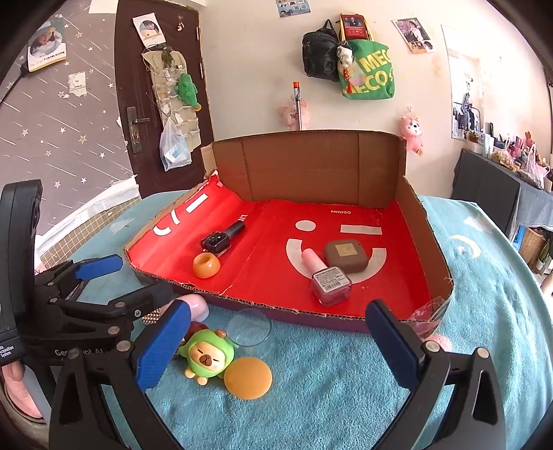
If the robot picked up the nail polish bottle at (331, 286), it would carry it to the green toy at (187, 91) by moving it to the left in the frame.
The horizontal direction the nail polish bottle must move in the image to reach the orange disc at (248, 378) is left.
Along the image's vertical axis, the orange disc is displaced from the green toy in this direction: down.
Pushing the orange disc to the green toy moves it, in depth from the camera, farther
Pushing the green toy to the nail polish bottle moves it, in depth from the camera, closer
